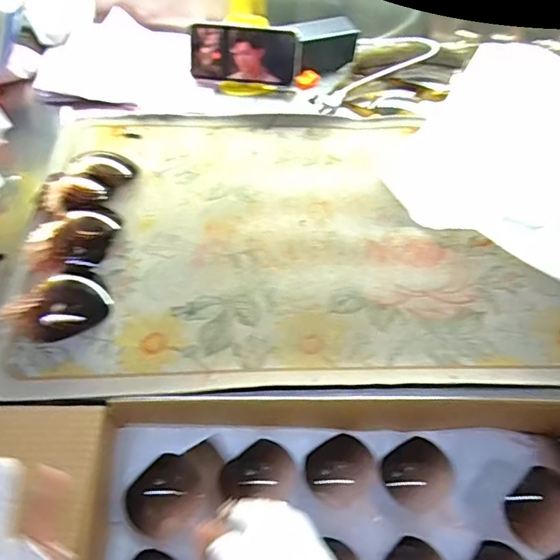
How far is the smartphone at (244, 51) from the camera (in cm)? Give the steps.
Edge pixels: (190, 49), (296, 58)
Physical size across the line of sight ≈ 14.9 cm
Size in the image = √((296 − 190)² + (58 − 49)²) = 106 px
Focal length ≈ 500 px
Depth = focal length × physical size / size in the image = 500 × 14.9 / 106 = 70.3 cm
